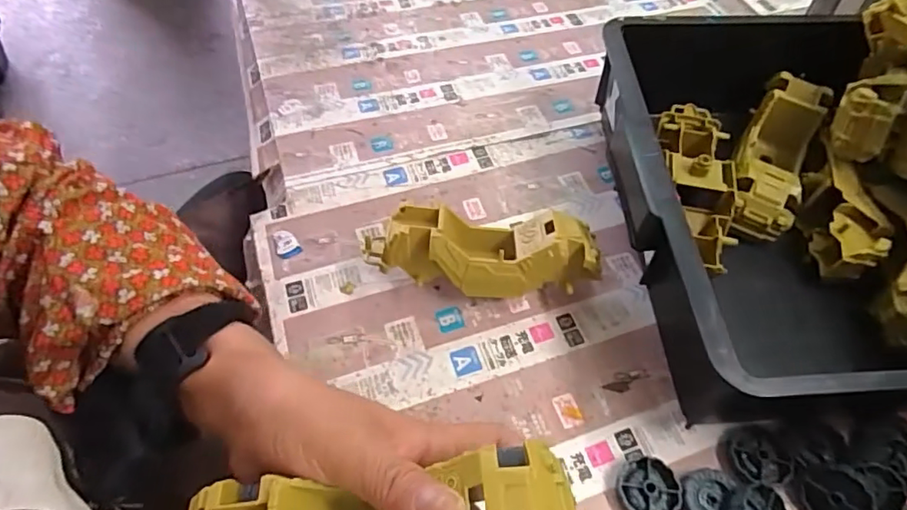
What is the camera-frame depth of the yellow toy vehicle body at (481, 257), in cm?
41.7
